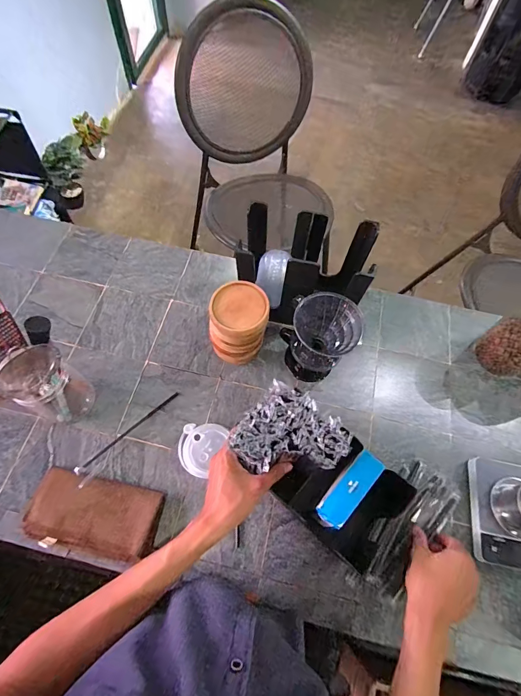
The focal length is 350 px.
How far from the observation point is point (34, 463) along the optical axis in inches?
24.11

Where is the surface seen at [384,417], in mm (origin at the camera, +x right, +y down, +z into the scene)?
(235, 131, 666)

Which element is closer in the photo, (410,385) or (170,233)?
(410,385)

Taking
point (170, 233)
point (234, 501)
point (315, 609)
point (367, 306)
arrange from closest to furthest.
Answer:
point (234, 501)
point (315, 609)
point (367, 306)
point (170, 233)

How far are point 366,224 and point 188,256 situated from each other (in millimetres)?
412

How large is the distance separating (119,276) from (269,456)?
58.3 centimetres

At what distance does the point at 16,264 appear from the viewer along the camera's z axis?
0.813m

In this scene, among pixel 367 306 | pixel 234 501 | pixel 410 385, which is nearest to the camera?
pixel 234 501

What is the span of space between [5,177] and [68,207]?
1.328 feet

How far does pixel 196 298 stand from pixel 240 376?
0.697 feet

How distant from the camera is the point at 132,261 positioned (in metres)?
0.822

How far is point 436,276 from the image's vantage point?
6.807 ft

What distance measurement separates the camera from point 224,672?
1.086ft

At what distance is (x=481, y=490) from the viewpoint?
59.4cm

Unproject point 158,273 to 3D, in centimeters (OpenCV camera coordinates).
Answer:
(-23.3, -16.9, 80.5)

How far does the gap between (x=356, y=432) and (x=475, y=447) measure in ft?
0.735

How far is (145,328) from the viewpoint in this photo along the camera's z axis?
2.417 ft

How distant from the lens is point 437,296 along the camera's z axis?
1.931 m

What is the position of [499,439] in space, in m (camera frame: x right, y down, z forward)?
(0.452, 0.172, 0.664)

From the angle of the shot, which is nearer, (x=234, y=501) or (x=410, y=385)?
(x=234, y=501)

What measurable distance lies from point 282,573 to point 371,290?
591mm

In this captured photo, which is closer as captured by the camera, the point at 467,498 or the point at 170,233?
the point at 467,498

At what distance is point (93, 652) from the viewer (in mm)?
384
